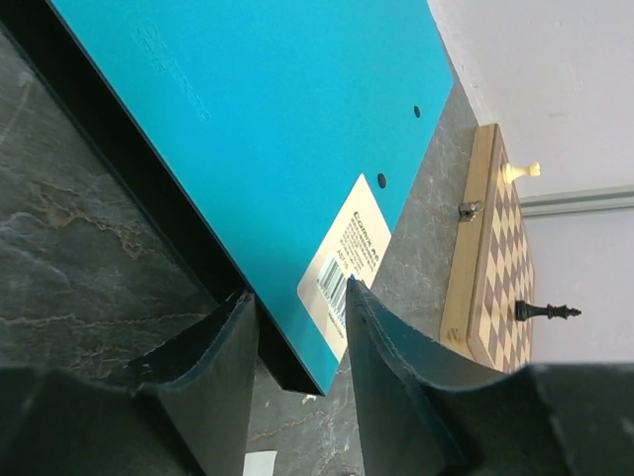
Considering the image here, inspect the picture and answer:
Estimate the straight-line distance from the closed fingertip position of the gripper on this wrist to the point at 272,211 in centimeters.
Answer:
3.0

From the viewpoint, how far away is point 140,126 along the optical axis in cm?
11.8

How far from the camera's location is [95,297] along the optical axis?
4.59 inches

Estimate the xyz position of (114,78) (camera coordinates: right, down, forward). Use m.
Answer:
(-0.054, -0.043, 0.113)

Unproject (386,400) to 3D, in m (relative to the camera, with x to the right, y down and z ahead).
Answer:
(0.012, 0.028, 0.073)

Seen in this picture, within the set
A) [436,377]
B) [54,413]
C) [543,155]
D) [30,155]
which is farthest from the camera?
[543,155]

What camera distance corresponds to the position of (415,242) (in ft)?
1.06

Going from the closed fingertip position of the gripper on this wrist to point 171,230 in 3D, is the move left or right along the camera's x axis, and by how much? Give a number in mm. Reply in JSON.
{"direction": "left", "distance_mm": 43}

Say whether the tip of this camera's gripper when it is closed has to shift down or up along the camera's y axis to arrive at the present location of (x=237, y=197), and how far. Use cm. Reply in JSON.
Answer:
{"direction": "up", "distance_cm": 3.1}

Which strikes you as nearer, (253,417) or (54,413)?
(54,413)

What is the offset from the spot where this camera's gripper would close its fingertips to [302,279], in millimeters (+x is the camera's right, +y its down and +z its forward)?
(-1, -2, 16)

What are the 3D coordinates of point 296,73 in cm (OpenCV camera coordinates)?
(-0.9, -6.8, 17.7)

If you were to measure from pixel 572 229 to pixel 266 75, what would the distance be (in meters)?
0.67

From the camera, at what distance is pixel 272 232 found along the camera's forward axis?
0.15 m

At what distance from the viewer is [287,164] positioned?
165 mm

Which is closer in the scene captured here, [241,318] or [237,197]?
[241,318]

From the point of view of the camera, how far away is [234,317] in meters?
0.11

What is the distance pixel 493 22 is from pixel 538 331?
1.449ft

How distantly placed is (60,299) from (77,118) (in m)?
0.05

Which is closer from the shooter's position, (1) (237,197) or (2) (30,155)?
(2) (30,155)

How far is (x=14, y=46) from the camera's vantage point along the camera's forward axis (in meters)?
0.10

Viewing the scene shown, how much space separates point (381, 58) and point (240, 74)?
122mm

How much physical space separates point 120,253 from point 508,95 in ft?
1.68

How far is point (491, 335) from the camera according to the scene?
0.40 meters

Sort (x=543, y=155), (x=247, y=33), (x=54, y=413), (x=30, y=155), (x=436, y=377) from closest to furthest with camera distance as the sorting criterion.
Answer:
1. (x=54, y=413)
2. (x=436, y=377)
3. (x=30, y=155)
4. (x=247, y=33)
5. (x=543, y=155)

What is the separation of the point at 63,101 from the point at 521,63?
19.01 inches

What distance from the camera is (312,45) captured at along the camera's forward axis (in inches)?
7.45
